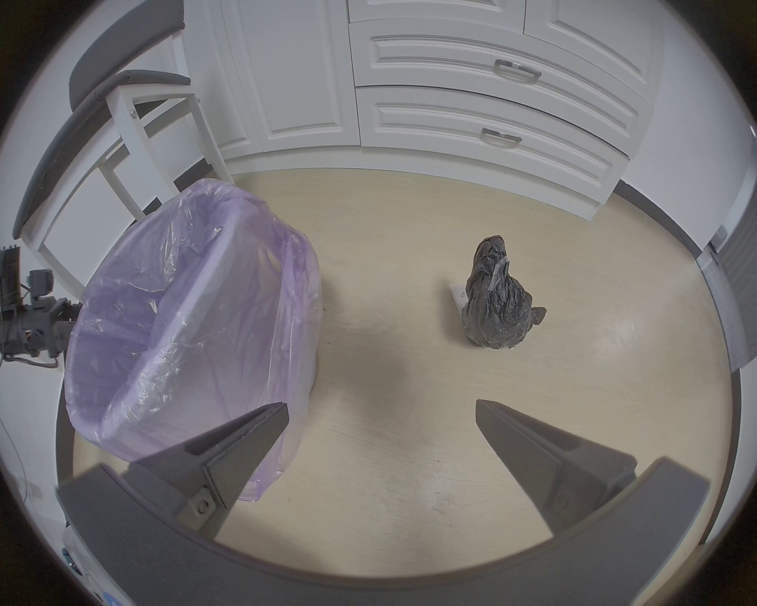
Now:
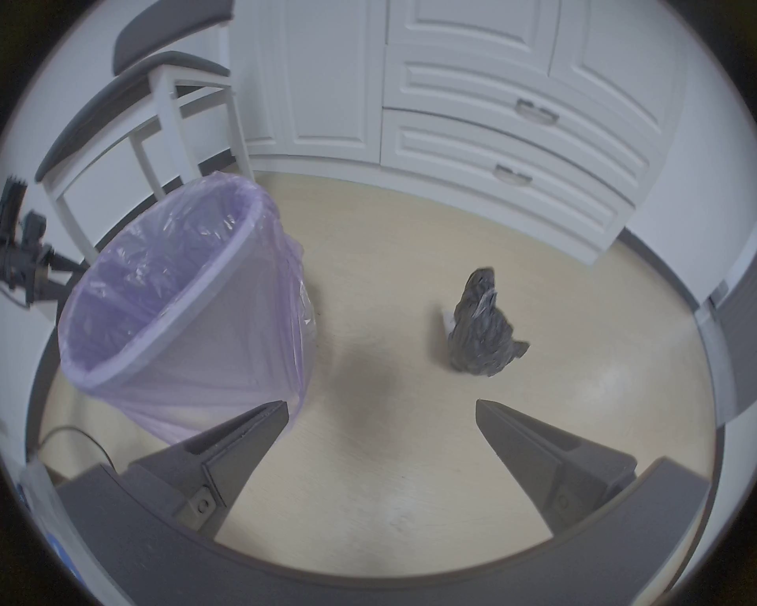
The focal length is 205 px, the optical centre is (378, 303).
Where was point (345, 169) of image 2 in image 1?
[325, 156]
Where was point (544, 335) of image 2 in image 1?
[556, 297]
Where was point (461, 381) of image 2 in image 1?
[480, 356]
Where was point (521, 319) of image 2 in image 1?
[532, 284]
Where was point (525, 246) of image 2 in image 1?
[523, 209]
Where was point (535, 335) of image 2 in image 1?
[548, 298]
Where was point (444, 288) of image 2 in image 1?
[449, 263]
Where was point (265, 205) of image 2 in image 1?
[247, 203]
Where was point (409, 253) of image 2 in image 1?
[407, 231]
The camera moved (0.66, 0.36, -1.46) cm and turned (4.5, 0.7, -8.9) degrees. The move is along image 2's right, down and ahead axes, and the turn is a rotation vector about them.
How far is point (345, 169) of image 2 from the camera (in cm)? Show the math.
Same point in image 1: (325, 156)
Lens distortion: too large to triangulate
Estimated depth ≈ 66.0 cm
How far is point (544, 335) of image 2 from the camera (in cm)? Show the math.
Same point in image 1: (556, 297)
Lens distortion: too large to triangulate
Estimated depth ≈ 34.9 cm
